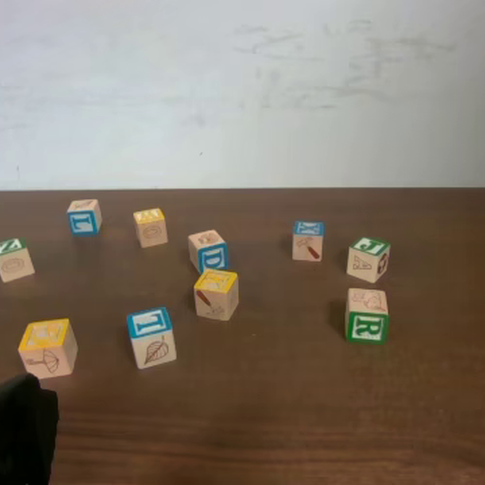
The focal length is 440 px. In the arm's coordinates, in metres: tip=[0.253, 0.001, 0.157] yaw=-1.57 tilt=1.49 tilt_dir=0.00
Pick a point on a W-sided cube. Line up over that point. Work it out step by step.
W-sided cube: at (365, 301)
Spot straight below the gripper: below the image
Error right in the image ≈ 0.078 m
Error up in the image ≈ 0.211 m
Image right, in the arm's axes = (cos(yaw), sin(yaw)) = (cos(-1.57), sin(-1.57)) = (0.001, -1.000)
Image up, in the arm's axes = (-sin(yaw), cos(yaw)) = (1.000, 0.001)
Move = error right · image right + error up · image up = 0.078 · (0.001, -1.000) + 0.211 · (1.000, 0.001) = (0.211, -0.078) m
New position = tip + move = (0.253, 0.001) + (0.211, -0.078) = (0.464, -0.077) m
Length of the move = √(0.211² + (-0.078)²) = 0.225 m
Lined up before the move (within 0.02 m)? 0.225 ≥ 0.02, so no
